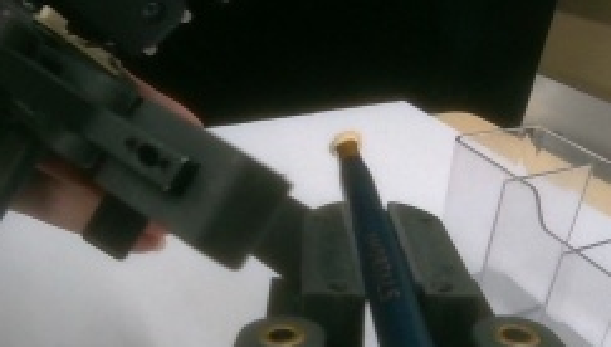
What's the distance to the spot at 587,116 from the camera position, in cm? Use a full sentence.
The spot at 587,116 sits 180.8 cm from the camera.
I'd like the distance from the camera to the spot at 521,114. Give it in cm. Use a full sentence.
From the look of it, the spot at 521,114 is 141.3 cm from the camera.
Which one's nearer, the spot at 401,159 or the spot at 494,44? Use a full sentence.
Between the spot at 494,44 and the spot at 401,159, the nearer to the camera turns out to be the spot at 401,159.
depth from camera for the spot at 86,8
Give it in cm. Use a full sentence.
The depth of the spot at 86,8 is 17.3 cm.
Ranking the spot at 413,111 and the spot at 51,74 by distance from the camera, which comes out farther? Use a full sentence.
Checking the spot at 413,111 against the spot at 51,74, the farther from the camera turns out to be the spot at 413,111.
